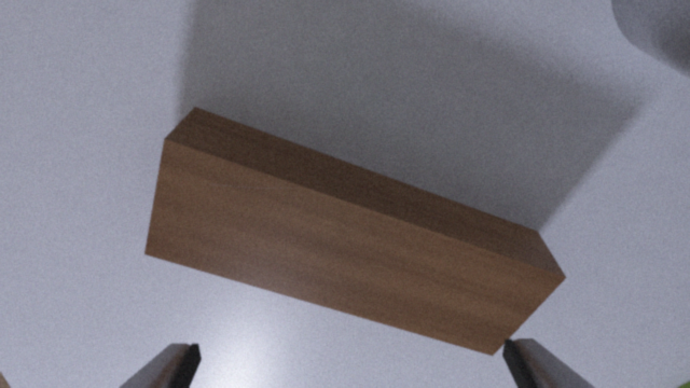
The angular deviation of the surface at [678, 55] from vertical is 4 degrees.
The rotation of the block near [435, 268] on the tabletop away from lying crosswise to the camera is 22 degrees.
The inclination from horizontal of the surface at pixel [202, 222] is 0 degrees.
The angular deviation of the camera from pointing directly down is 32 degrees.
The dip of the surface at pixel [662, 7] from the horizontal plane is 85 degrees.
